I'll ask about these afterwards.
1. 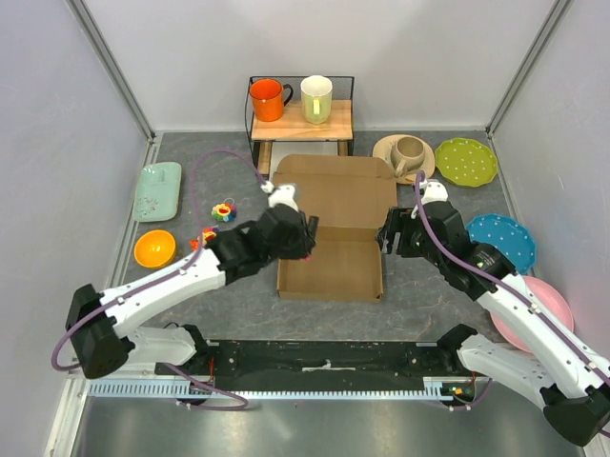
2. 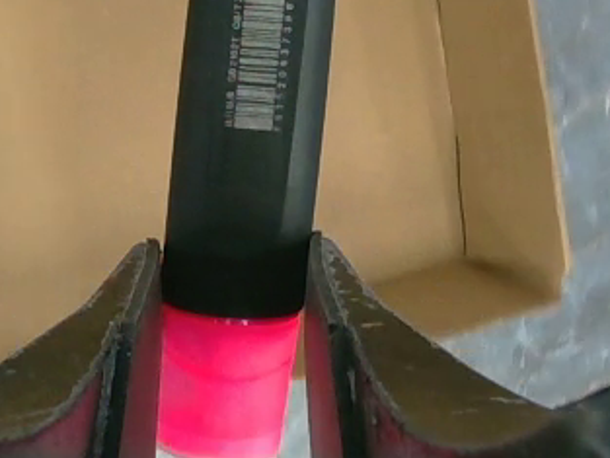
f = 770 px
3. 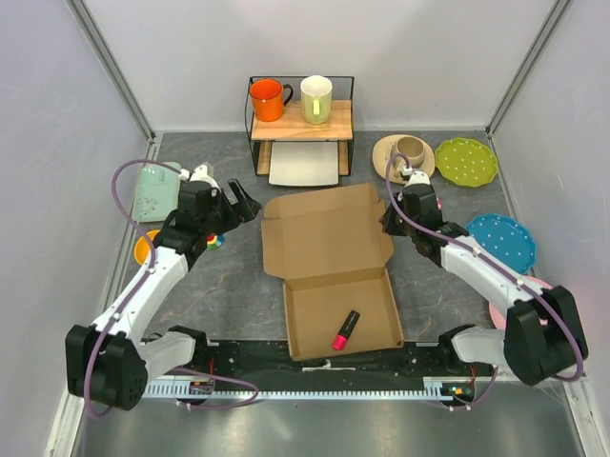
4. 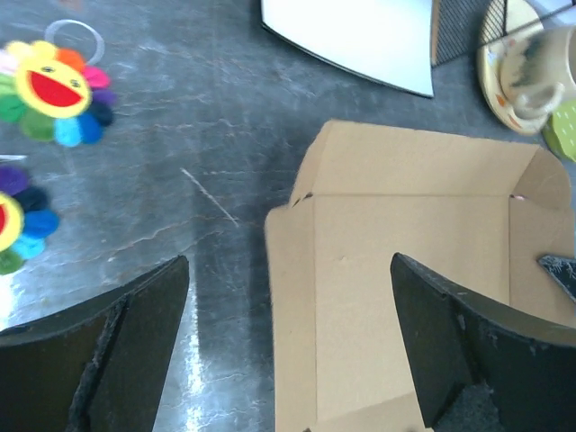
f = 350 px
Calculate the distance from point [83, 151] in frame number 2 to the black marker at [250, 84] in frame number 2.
Around 18.3 cm.
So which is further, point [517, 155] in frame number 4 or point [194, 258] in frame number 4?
Point [517, 155] in frame number 4 is further away.
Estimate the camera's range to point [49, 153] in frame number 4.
Maybe 23.8 cm.
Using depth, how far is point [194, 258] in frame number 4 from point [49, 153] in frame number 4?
That's roughly 12.6 cm.
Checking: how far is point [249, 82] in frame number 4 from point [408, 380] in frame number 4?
About 30.3 cm.
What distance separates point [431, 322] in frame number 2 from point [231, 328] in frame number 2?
Roughly 20.4 cm in a straight line.
